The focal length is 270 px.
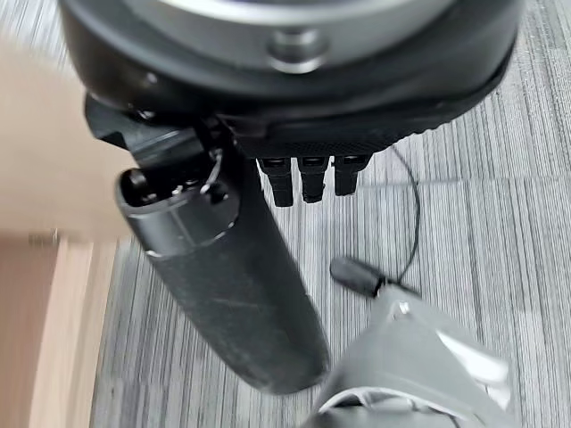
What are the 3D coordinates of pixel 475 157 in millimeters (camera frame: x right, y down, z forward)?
(403, -139, 573)

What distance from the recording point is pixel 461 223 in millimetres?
566

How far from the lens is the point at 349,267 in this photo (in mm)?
590

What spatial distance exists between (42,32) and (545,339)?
1.629 m

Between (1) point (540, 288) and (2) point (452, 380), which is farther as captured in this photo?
(1) point (540, 288)

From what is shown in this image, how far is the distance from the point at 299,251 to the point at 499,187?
437 millimetres

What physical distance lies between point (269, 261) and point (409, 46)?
2.47 inches

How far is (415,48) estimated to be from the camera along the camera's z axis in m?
0.045

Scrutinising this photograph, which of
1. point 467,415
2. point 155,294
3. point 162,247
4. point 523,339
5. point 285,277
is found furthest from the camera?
point 155,294

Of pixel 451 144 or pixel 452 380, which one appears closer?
pixel 452 380

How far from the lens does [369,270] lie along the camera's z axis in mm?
576

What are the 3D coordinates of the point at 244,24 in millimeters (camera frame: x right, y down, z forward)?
(-7, -32, 44)

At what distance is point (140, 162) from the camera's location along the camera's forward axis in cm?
6.5

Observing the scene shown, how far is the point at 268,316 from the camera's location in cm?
8.7

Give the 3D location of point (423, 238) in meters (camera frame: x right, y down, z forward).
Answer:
(0.295, 0.033, 0.579)

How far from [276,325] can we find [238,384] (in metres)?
0.597

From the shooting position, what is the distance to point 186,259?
2.88 inches

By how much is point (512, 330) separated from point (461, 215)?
0.239m

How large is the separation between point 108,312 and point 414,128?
825mm

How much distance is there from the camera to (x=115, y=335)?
0.675 metres

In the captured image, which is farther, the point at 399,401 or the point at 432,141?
the point at 432,141

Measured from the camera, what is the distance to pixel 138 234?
0.231 ft

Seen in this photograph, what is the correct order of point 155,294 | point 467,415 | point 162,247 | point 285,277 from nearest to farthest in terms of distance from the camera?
point 162,247
point 285,277
point 467,415
point 155,294
